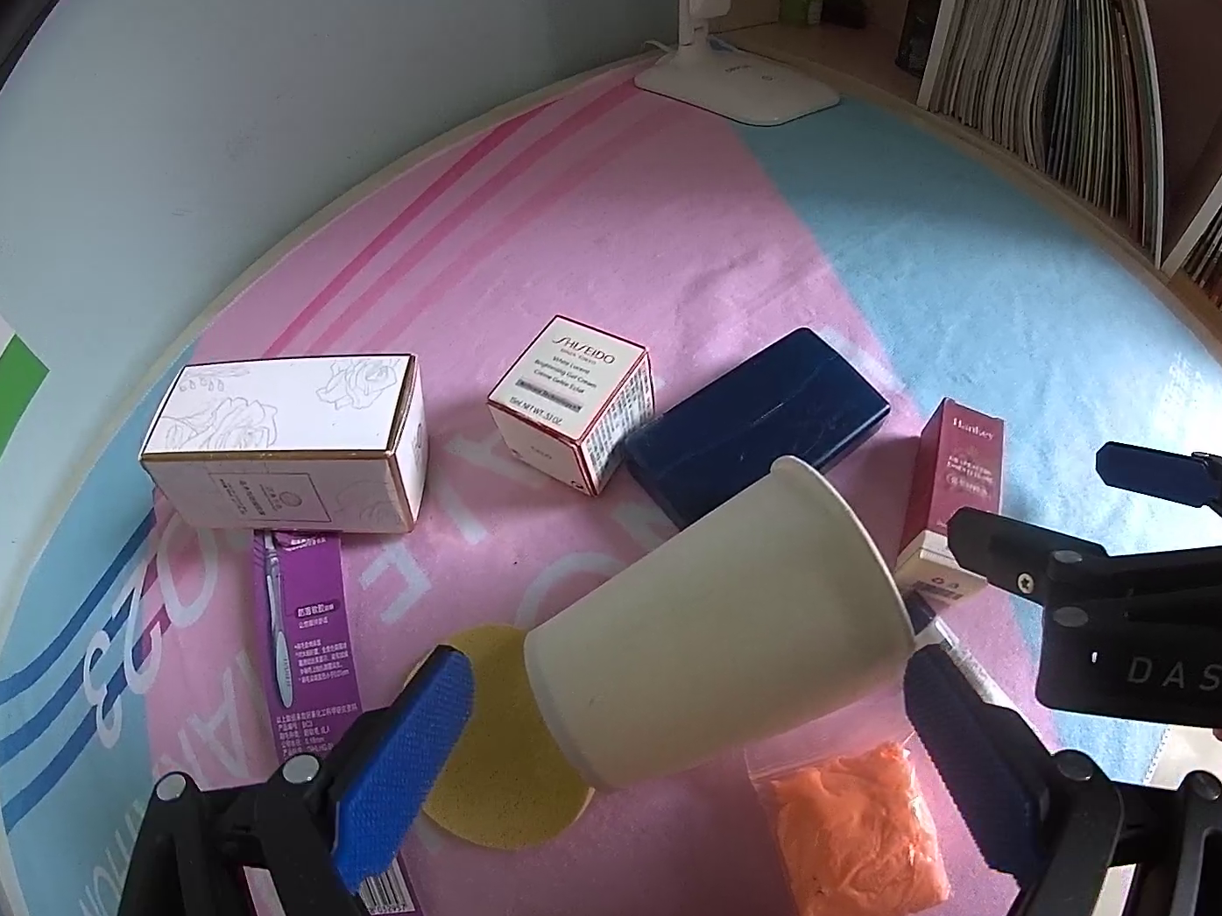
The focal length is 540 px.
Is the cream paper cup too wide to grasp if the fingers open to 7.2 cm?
No
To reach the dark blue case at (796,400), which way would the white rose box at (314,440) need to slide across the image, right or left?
right
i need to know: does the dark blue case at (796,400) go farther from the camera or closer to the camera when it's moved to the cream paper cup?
closer
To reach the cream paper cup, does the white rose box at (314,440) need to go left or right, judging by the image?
right
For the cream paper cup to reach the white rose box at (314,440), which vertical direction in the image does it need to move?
up
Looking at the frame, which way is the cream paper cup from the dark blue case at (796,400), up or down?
down
